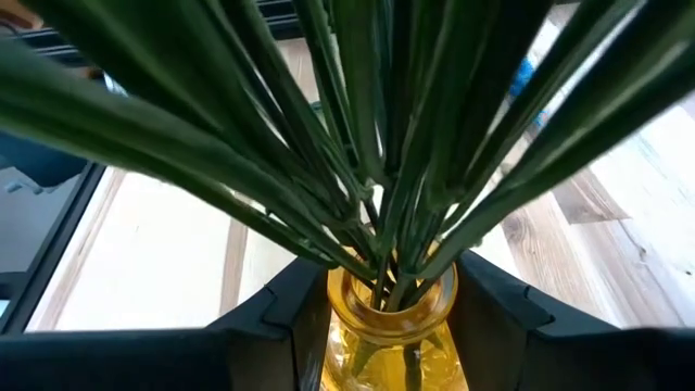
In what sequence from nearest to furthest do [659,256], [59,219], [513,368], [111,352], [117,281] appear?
[111,352]
[513,368]
[659,256]
[117,281]
[59,219]

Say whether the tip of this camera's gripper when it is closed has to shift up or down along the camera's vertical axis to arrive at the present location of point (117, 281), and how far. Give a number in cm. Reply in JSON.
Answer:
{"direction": "down", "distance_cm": 3.4}

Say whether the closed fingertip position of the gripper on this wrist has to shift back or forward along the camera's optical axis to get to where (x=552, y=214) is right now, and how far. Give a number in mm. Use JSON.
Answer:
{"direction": "forward", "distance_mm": 111}

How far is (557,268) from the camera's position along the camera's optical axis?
201 mm

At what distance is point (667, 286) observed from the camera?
0.623ft

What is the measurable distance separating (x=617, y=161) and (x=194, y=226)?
0.293m

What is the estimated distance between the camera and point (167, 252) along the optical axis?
0.229 metres

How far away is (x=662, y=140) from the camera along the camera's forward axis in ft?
0.800

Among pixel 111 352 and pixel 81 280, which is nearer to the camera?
pixel 111 352

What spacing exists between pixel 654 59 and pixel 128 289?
25.9cm

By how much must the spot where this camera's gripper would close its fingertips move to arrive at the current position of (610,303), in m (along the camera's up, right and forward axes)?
(-0.038, 0.129, 0.078)

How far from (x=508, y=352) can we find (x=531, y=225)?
6.71 inches

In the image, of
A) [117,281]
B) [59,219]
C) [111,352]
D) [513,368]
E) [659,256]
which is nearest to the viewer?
[111,352]

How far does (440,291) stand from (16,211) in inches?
12.58

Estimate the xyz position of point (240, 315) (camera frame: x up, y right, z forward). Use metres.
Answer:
(-0.021, -0.020, 0.062)

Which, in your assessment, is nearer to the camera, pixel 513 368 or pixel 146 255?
pixel 513 368

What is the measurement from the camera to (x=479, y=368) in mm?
81

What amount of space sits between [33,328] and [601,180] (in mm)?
368

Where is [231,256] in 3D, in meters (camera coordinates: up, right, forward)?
(-0.037, -0.077, 0.224)

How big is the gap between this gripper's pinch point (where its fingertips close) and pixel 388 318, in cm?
2.4

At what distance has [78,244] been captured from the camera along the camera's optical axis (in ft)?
0.782

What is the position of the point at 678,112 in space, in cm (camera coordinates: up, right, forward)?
(6.4, 24.0, 25.6)

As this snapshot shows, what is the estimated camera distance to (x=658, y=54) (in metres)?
0.038

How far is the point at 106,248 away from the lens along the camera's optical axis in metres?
0.235

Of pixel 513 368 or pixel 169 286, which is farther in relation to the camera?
pixel 169 286

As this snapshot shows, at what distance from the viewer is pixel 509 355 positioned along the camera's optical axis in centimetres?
6.8
